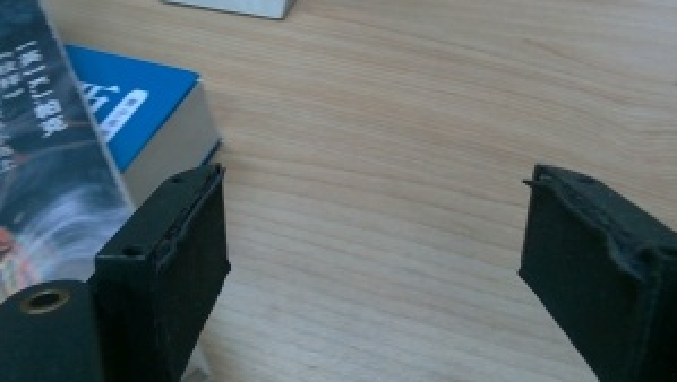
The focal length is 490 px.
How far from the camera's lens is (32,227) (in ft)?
0.44

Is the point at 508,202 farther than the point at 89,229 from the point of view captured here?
Yes

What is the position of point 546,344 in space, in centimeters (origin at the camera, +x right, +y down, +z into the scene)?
(6.6, 4.8, 15.8)

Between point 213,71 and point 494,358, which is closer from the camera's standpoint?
point 494,358

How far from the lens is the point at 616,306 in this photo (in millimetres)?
75

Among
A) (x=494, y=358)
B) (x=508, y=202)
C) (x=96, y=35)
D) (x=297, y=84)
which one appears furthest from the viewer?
(x=96, y=35)

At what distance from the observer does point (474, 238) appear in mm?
180

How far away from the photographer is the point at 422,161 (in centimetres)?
20.1

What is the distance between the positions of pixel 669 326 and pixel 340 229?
0.412 feet

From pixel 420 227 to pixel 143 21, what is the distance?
19.7cm

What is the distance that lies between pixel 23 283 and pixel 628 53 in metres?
0.25

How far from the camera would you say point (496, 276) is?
17.1 cm

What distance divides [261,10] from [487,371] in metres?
0.21

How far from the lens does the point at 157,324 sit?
64 millimetres

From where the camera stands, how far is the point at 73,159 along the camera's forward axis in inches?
5.74

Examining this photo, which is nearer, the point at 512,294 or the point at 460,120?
the point at 512,294

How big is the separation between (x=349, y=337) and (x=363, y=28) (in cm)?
16.0

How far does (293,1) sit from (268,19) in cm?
1.8

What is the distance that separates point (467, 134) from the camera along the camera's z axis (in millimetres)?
207

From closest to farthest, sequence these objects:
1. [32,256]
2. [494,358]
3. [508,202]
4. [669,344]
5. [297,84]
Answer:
[669,344] < [32,256] < [494,358] < [508,202] < [297,84]

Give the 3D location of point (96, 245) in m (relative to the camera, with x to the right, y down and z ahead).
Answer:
(-0.063, 0.014, 0.128)

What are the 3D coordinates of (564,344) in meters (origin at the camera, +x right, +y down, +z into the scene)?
(0.071, 0.048, 0.157)

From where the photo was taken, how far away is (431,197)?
0.19 meters
